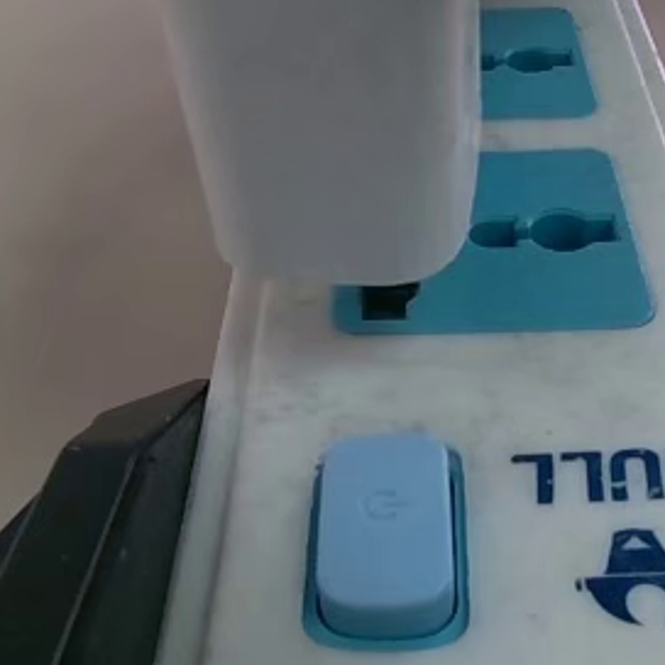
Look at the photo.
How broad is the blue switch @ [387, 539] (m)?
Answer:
About 0.011 meters.
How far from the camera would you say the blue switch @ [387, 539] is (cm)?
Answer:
Around 7.6 centimeters.
